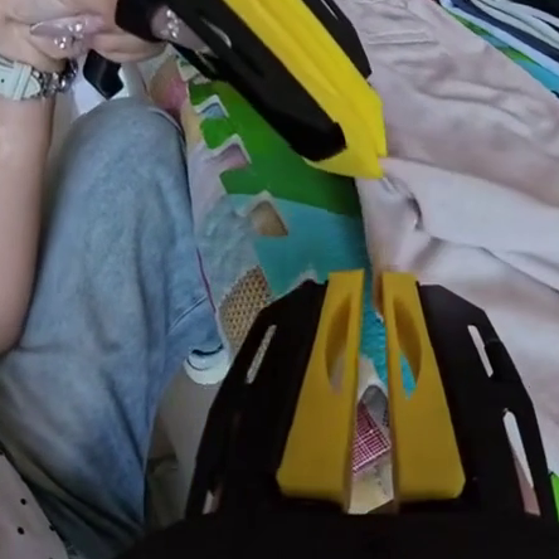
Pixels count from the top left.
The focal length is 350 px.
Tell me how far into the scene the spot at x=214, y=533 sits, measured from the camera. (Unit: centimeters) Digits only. 5.1
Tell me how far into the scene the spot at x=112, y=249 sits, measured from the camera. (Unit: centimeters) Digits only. 39.9
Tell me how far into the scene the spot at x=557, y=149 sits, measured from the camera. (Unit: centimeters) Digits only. 33.8
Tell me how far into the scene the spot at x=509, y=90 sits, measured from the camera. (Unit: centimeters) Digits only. 39.2
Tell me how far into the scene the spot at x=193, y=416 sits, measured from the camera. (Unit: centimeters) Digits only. 101.3
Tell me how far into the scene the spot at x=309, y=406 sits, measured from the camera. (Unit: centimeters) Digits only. 7.5
